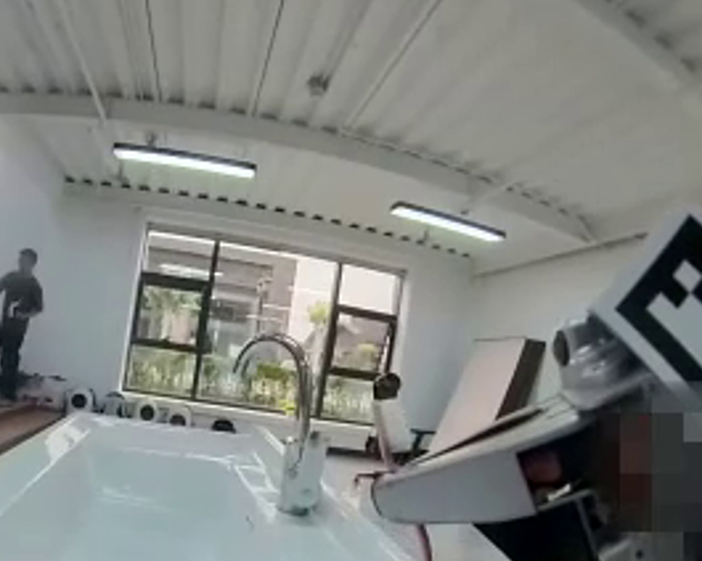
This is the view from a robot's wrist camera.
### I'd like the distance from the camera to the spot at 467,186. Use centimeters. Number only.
353

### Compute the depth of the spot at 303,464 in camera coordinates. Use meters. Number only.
0.48

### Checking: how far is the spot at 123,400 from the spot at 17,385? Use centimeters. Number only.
111

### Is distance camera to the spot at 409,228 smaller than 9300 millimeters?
Yes

